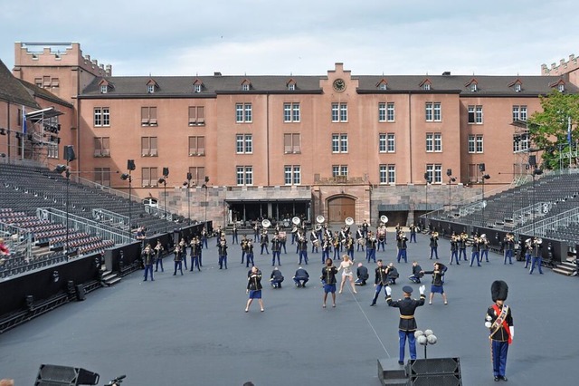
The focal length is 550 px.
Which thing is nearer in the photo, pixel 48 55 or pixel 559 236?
pixel 559 236

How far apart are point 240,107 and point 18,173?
2785 cm

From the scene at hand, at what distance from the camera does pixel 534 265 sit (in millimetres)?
27438

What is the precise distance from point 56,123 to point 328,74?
98.5 ft

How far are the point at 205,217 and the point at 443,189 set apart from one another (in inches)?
1063

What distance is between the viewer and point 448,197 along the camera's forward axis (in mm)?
62969

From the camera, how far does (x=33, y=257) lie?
23.4m

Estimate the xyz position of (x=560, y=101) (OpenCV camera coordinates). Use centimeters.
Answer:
(2899, -983, 5934)

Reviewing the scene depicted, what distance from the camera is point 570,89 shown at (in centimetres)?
6969

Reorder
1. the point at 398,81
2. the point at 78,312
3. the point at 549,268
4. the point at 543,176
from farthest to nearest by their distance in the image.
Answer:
1. the point at 398,81
2. the point at 543,176
3. the point at 549,268
4. the point at 78,312

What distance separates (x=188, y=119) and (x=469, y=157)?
113ft

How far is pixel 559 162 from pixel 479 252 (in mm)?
34289

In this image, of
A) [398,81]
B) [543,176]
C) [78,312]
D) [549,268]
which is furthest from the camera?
[398,81]

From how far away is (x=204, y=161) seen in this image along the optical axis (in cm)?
6638

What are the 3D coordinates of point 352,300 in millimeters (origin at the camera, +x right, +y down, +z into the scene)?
(2360, 4023, 20812)

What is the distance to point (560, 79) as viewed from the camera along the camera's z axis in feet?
229

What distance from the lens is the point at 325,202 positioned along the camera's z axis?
2443 inches

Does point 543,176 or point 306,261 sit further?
point 543,176

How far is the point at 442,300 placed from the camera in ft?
67.1

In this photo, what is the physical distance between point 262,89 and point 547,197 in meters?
34.0

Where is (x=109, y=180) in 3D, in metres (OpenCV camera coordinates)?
(-21.52, -1.46, 66.12)

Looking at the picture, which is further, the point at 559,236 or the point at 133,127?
the point at 133,127

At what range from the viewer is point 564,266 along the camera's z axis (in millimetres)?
27062
